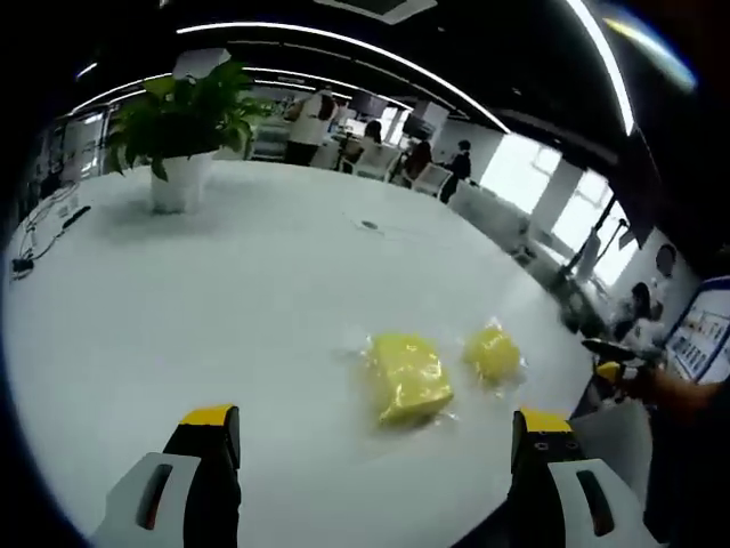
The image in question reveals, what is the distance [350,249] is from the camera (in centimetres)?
45.6

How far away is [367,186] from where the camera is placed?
90.4cm

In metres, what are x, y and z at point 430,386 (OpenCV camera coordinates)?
(0.053, 0.089, 0.224)

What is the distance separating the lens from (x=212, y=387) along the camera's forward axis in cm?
17.7

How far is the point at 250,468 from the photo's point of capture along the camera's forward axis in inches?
5.50

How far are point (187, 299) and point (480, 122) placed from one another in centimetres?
660.1

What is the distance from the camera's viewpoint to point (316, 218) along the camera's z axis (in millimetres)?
511

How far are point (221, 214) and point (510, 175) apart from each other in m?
5.553

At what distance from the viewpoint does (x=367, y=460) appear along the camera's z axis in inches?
7.24

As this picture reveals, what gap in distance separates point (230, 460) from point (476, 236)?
1.011 m

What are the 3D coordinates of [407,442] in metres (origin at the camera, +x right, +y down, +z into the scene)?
(0.031, 0.146, 0.210)

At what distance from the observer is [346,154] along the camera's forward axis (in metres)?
2.628

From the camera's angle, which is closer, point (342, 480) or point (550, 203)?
point (342, 480)

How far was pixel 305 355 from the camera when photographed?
0.248 metres

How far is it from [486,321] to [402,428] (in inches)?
11.79

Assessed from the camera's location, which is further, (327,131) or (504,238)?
(327,131)

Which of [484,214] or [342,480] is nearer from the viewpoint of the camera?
[342,480]

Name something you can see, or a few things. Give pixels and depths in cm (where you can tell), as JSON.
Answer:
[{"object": "white table", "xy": [228, 321], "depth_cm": 23.9}, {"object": "potted plant", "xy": [183, 171]}, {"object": "smaller rounder block", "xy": [493, 353], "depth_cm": 30.5}, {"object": "larger block", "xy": [408, 375], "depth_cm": 22.6}]
